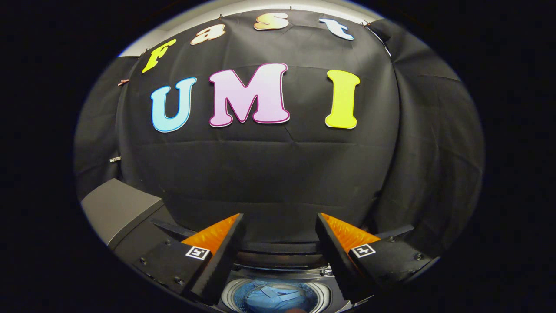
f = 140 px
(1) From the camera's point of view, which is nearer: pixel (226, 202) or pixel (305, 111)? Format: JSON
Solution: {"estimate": "pixel (305, 111)"}
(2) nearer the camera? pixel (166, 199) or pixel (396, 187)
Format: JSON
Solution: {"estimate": "pixel (396, 187)"}
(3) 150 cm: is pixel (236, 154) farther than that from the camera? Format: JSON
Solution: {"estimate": false}
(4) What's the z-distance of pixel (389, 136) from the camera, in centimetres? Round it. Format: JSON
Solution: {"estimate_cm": 56}
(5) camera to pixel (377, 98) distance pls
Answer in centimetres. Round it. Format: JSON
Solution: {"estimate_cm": 50}
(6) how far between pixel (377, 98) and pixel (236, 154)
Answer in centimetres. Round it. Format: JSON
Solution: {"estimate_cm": 75}
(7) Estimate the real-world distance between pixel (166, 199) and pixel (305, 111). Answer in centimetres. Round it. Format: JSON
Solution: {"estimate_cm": 106}
